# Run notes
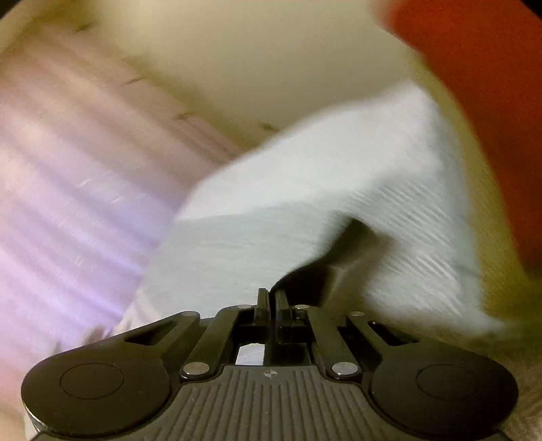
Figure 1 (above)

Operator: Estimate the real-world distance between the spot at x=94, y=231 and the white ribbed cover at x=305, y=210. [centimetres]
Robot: approximately 126.9 cm
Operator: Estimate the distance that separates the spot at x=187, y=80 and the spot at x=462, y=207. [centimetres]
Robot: approximately 162.5 cm
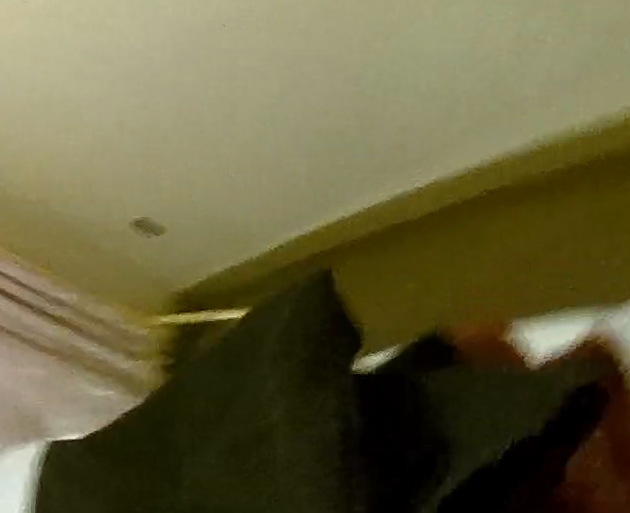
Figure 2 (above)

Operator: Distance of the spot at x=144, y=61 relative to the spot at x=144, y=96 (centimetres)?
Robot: approximately 11.2 cm
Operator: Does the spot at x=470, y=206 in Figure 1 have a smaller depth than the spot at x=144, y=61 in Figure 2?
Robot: yes
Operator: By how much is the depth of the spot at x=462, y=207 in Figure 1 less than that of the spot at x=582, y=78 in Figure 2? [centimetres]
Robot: 102.8 cm
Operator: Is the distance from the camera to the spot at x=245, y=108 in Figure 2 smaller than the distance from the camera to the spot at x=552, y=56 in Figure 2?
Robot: no
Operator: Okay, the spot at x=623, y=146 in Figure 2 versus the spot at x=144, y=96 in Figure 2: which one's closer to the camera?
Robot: the spot at x=623, y=146 in Figure 2
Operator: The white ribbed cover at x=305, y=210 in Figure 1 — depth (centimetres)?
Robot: approximately 32.9 cm
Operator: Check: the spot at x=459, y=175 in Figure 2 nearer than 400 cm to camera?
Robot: yes
